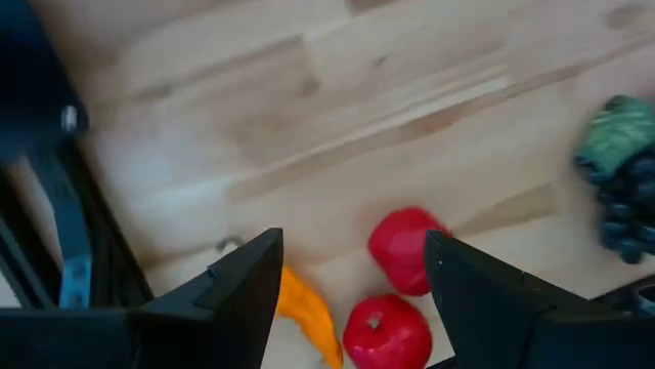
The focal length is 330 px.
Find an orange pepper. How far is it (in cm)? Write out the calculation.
Location: (307, 313)
Edges: (300, 328), (326, 303)
Apparent size = sqrt((326 - 300)**2 + (328 - 303)**2) = 36 px
Physical size ~ 2.8 cm
Depth = focal length * physical size / apparent size = 330 * 2.8 / 36 = 25.7 cm
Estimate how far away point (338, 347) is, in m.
0.271
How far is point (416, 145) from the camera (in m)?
0.275
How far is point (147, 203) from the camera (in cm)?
25.4
